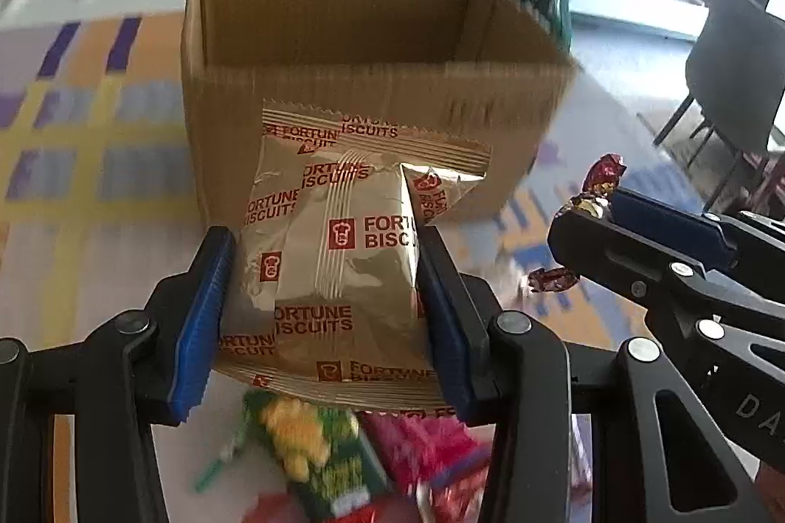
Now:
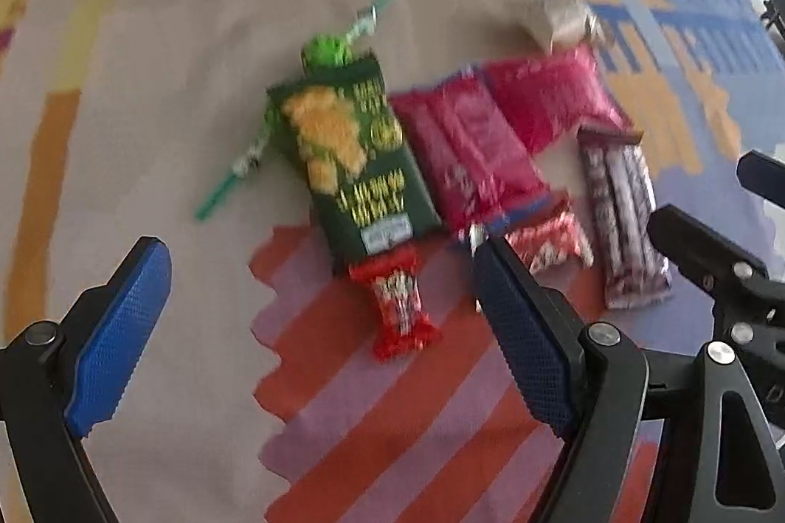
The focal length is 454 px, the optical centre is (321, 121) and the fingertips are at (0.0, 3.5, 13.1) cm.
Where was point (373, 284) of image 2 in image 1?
out of view
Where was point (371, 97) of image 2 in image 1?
[331, 405]
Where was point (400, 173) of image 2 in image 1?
[358, 457]
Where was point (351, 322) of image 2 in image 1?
out of view
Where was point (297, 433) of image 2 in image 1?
out of view
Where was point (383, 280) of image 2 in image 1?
out of view
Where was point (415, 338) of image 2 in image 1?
out of view
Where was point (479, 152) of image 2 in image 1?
[422, 430]
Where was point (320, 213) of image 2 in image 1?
[296, 488]
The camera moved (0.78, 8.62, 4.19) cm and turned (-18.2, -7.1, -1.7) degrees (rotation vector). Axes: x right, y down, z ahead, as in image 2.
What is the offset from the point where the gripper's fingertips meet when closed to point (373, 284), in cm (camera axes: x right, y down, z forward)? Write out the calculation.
In image 1: out of view, so can't triangulate
Depth by eye ≈ 16.7 cm
Right of the camera ≈ 2.0 cm
Down from the camera ≈ 6.3 cm
From the fingertips = (right, down, depth) - fingertips = (2.0, 6.3, 16.7) - (0.0, 3.5, 13.1) = (2.0, 2.8, 3.6) cm
Is that point where the fingertips would close? no
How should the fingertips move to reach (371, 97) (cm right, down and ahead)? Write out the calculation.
In image 1: (331, 405)
Lens distortion: too large to triangulate
Depth by eye ≈ 19.6 cm
Right of the camera = (x - centre x) · depth / focal length = (371 - 321) · 19.6 / 454 = 2.2 cm
Down from the camera = (y - centre y) · depth / focal length = (97 - 121) · 19.6 / 454 = -1.0 cm
From the fingertips = (right, down, depth) - fingertips = (2.2, -1.0, 19.6) - (0.0, 3.5, 13.1) = (2.2, -4.5, 6.5) cm
Is that point where the fingertips would close? no
